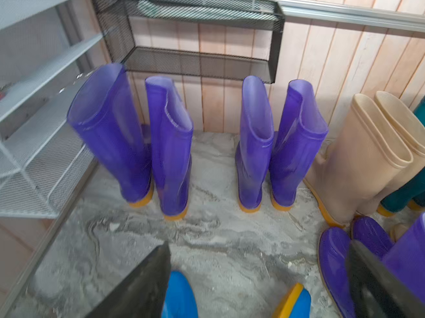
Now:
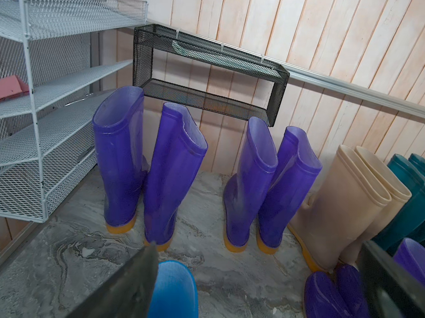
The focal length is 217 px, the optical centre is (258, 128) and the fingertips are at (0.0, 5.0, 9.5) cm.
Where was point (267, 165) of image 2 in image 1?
[261, 139]
